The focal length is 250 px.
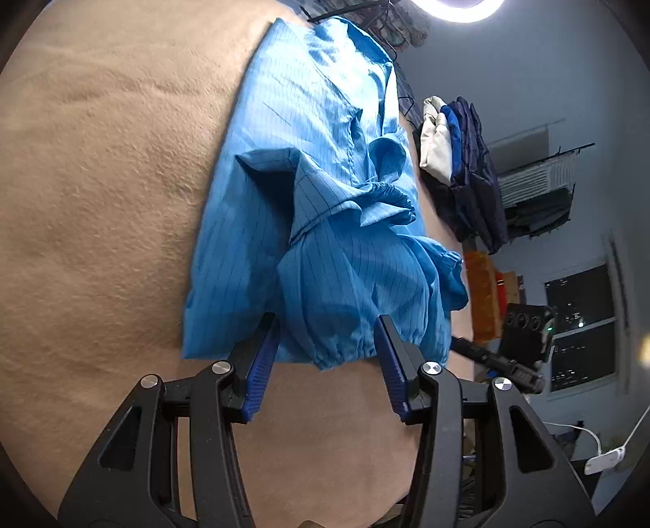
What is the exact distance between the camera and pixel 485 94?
130.9 centimetres

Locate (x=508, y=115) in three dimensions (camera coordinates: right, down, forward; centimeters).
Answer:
(156.6, -122.0, 144.6)

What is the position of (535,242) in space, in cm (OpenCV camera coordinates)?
(262.6, -18.7, 230.5)

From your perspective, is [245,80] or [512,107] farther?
[512,107]

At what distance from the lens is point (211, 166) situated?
13.9 cm

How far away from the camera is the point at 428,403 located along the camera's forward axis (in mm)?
64

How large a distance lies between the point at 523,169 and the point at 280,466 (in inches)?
97.46

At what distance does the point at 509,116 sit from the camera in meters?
1.452

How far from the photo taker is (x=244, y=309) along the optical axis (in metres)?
0.120

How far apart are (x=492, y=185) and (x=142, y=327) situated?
21.75 inches

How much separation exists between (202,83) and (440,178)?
47.5 centimetres

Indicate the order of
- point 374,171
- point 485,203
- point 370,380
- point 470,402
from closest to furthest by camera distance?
point 470,402, point 370,380, point 374,171, point 485,203

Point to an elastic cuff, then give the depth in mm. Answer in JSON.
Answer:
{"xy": [345, 352], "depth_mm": 125}

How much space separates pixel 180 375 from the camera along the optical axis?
9.8cm

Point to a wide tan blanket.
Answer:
[102,211]

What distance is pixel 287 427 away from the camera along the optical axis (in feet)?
0.444

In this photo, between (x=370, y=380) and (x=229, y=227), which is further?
(x=370, y=380)

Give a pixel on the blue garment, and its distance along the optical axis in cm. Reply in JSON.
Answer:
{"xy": [309, 134], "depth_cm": 20.8}

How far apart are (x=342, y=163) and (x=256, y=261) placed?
0.502ft

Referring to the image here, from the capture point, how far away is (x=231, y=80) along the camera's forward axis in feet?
0.537
